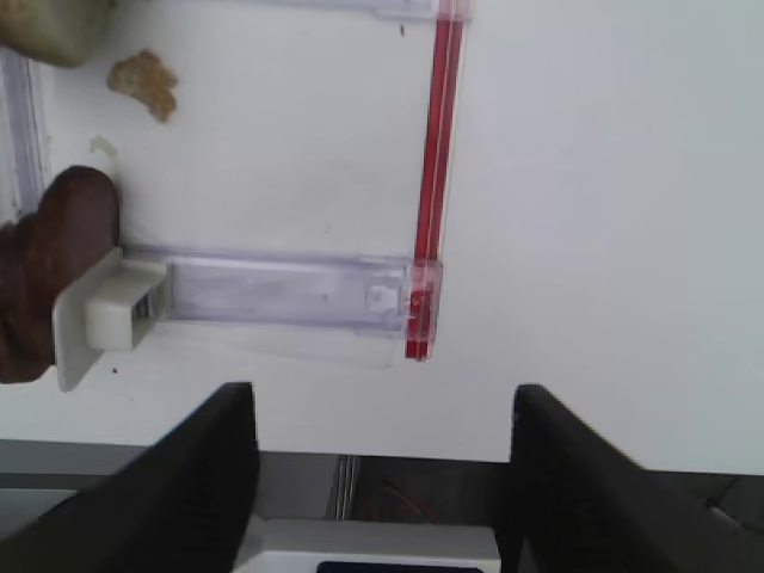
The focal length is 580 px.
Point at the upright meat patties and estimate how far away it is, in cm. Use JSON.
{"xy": [42, 281], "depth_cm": 19.4}
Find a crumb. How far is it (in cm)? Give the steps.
Pixel: (145, 84)
Edge pixels: (136, 99), (161, 61)
Size in the image = √((161 − 136)² + (99 − 61)²) = 45 px
Actual size ≈ 1.8 cm
Depth = focal length × actual size ÷ size in the image = 580 × 1.8 ÷ 45 = 23.2 cm
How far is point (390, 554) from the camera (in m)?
0.279
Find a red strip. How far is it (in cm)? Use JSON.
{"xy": [436, 179], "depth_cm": 24.2}
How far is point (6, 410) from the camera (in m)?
0.276
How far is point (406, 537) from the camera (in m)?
0.289
